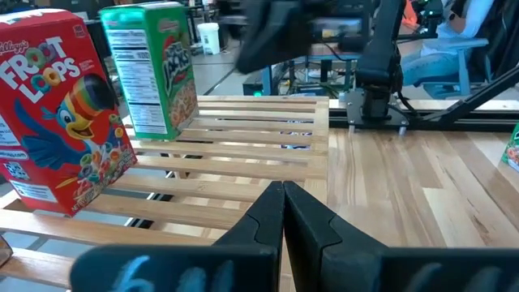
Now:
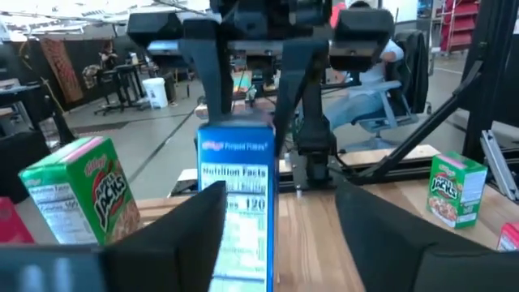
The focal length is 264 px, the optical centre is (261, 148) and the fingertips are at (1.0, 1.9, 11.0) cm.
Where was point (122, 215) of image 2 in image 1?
[183, 89]
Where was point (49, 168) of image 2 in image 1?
[128, 9]
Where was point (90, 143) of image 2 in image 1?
[166, 3]
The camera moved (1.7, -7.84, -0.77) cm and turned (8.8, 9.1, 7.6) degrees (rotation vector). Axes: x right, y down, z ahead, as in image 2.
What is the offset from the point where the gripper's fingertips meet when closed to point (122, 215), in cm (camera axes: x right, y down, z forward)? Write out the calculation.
Match in image 1: (183, 89)
Lens distortion: small
Without the rotation = (183, 89) rotated by (-8.8, -9.1, -7.6) degrees = (132, 142)
Parallax in y = 142 - 215 = -73 px
Pixels from centre = 142 - 148 = -6 px
Depth = (focal length * move down - pixels from centre * move ahead) / parallax = (264 * (-7.84) - (-6) * (-0.77)) / (-73) = (-2069.76 - 4.62) / (-73) = -2074.38 / (-73) = 28.4 cm
Right of the camera: about -15.1 cm
Down from the camera: about 7.3 cm
From the fingertips = (right, down, depth) - fingertips = (-15.1, 7.3, 28.4) - (1.0, 1.9, 11.0) = (-16.1, 5.4, 17.4) cm
If I closed now, would that point be between the fingertips? no
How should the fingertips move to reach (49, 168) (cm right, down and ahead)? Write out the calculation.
Match in image 1: (128, 9)
Lens distortion: small
Without the rotation = (128, 9) rotated by (-8.8, -9.1, -7.6) degrees = (65, 68)
Parallax in y = 68 - 168 = -100 px
Pixels from centre = 68 - 148 = -80 px
Depth = (focal length * move down - pixels from centre * move ahead) / parallax = (264 * (-7.84) - (-80) * (-0.77)) / (-100) = (-2069.76 - 61.6) / (-100) = -2131.36 / (-100) = 21.3 cm
Right of the camera: about -17.4 cm
Down from the camera: about 1.7 cm
From the fingertips = (right, down, depth) - fingertips = (-17.4, 1.7, 21.3) - (1.0, 1.9, 11.0) = (-18.4, -0.2, 10.3) cm
If I closed now, would that point be between the fingertips? no
